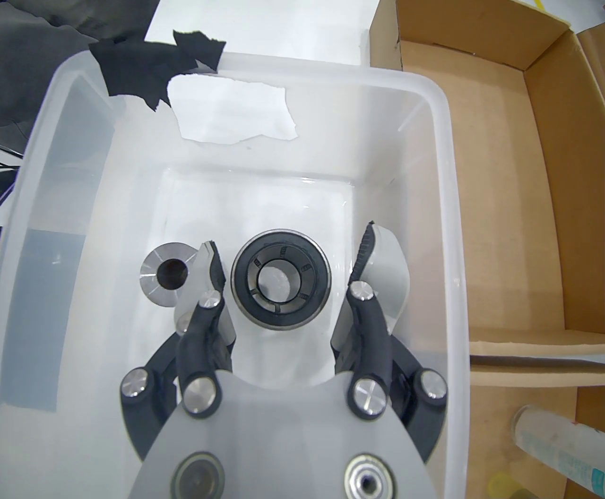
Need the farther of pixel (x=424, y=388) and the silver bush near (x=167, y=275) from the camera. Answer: the silver bush near (x=167, y=275)
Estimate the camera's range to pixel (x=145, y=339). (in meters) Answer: 0.169 meters
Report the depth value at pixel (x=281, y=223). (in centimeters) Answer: 19.4 centimeters
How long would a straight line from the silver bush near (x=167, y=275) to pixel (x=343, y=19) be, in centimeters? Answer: 32.8 centimeters
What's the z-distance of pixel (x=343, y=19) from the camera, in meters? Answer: 0.245 meters
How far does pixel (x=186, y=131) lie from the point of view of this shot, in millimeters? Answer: 153 millimeters
